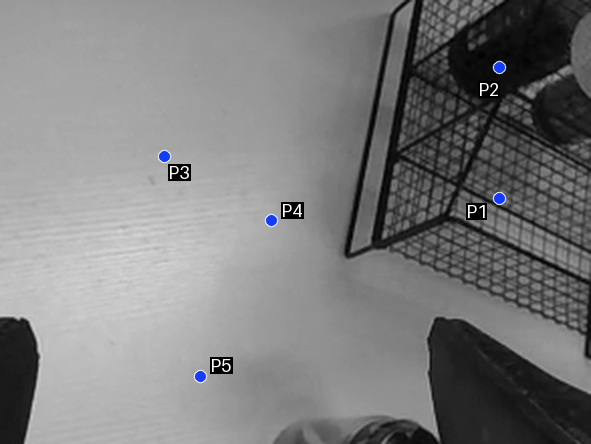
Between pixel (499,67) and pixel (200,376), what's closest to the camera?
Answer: pixel (200,376)
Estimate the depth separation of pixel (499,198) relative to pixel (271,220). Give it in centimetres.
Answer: 11
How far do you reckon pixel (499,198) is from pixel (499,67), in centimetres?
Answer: 12
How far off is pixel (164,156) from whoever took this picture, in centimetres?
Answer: 52
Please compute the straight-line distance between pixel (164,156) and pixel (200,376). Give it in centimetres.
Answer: 15
